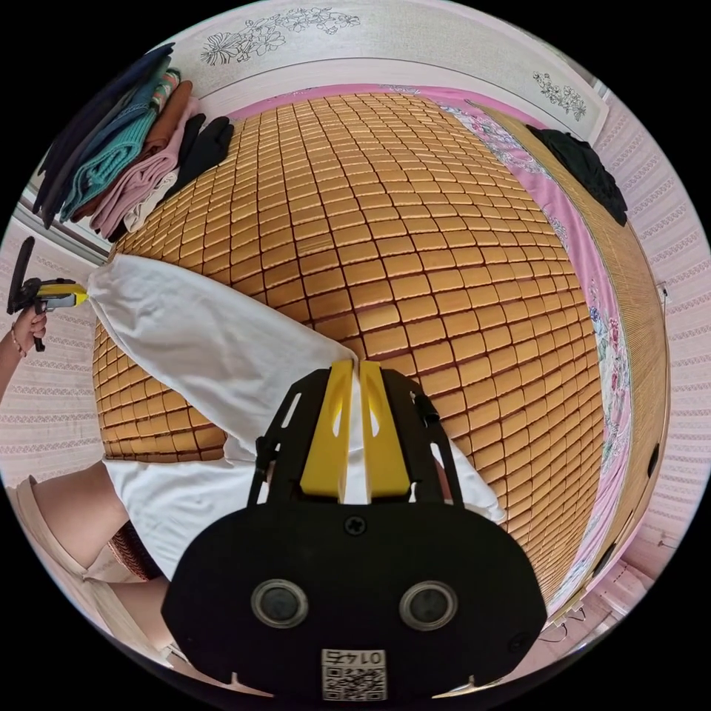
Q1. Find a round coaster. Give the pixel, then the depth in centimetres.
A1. I can't spot any round coaster.

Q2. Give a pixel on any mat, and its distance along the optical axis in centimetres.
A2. (415, 244), 22 centimetres

